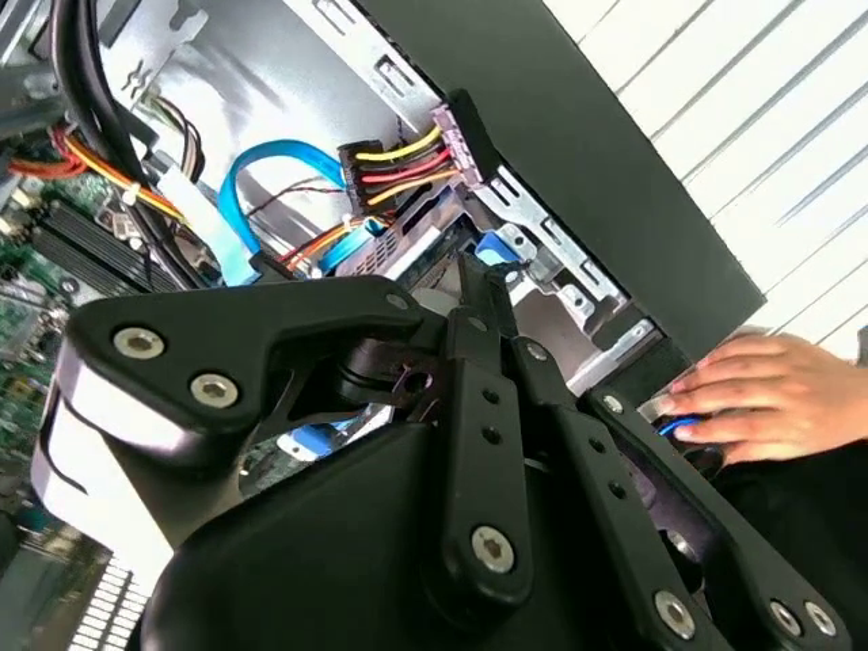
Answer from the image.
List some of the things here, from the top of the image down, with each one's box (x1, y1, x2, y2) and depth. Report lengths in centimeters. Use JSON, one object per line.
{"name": "black cable bundle", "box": [50, 0, 206, 289], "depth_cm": 17.4}
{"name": "black power connector", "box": [339, 140, 396, 217], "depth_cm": 17.6}
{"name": "black heat sink", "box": [33, 202, 175, 297], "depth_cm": 30.8}

